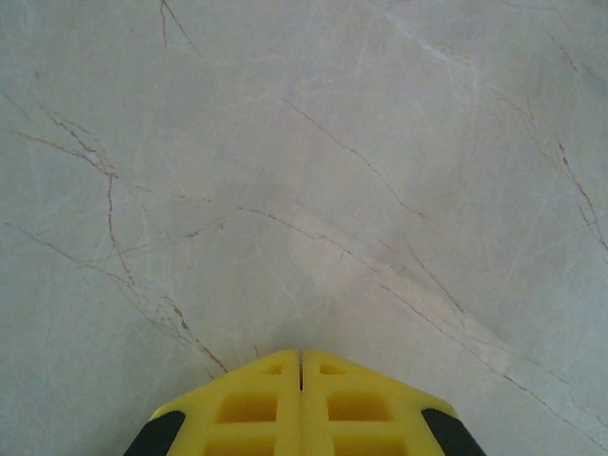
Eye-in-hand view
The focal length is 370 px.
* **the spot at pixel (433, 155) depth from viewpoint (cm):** 10.0
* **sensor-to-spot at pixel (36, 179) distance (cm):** 8.4
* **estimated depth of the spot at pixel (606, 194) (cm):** 11.0
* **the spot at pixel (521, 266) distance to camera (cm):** 10.5
